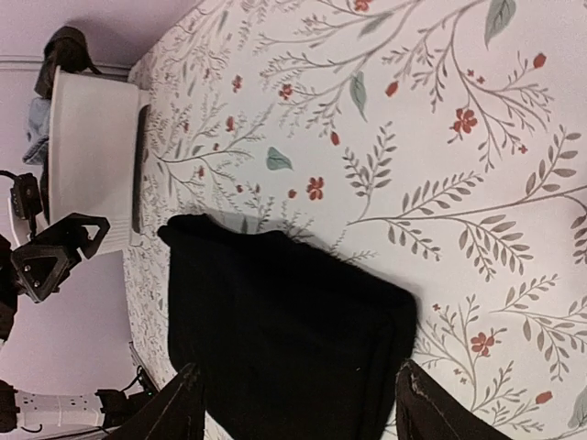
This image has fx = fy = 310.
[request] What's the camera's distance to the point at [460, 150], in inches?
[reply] Approximately 5.5in.
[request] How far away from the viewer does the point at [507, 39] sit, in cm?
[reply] Roughly 11.1cm from the viewpoint.
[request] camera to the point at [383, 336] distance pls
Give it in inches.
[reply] The camera is 6.4in from the point at [383, 336].
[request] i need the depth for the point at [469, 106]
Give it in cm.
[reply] Approximately 13.2cm.
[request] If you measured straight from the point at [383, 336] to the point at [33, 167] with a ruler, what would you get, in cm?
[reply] Straight line: 68.2cm.
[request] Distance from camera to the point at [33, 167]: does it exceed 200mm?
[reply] yes
